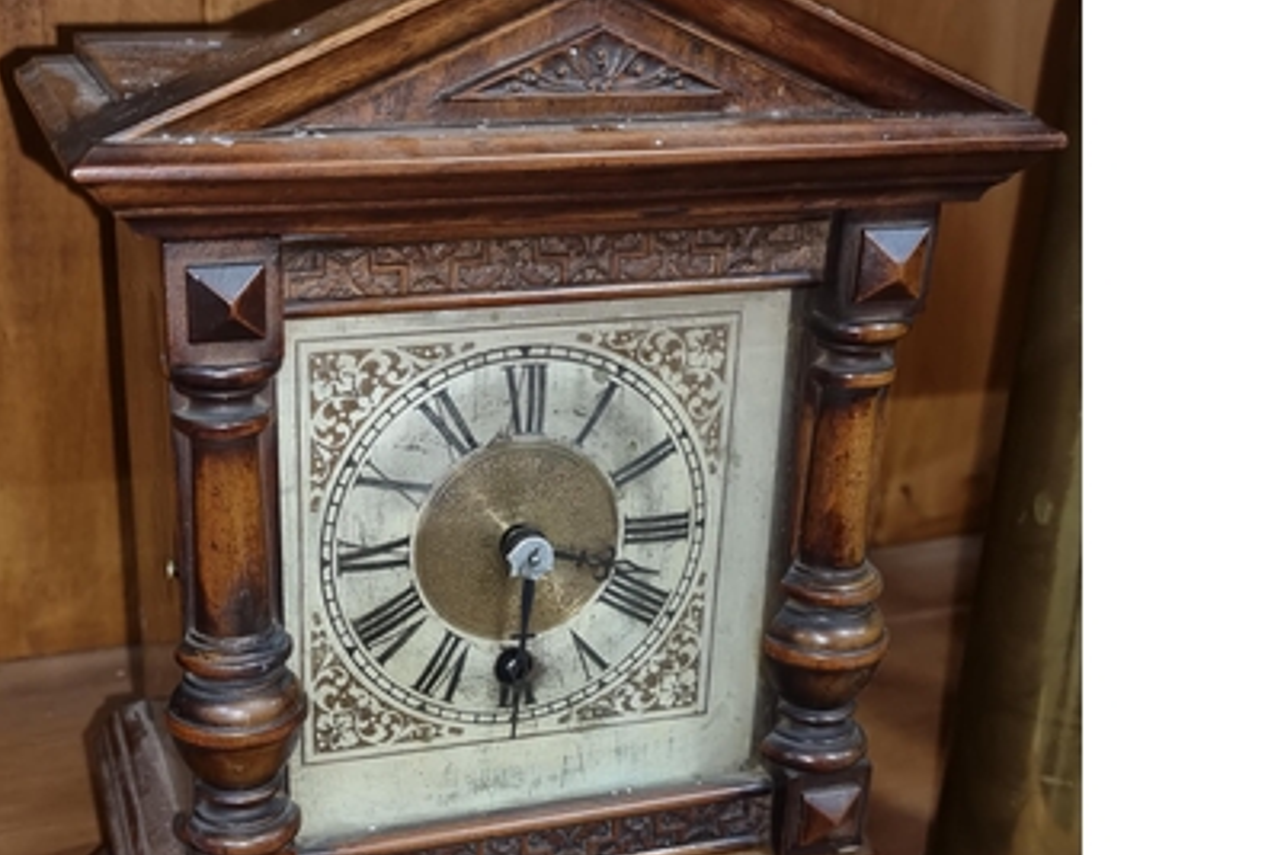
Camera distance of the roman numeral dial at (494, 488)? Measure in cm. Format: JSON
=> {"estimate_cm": 70}
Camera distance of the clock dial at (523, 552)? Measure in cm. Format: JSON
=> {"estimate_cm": 70}
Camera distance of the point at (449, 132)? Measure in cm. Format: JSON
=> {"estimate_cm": 64}
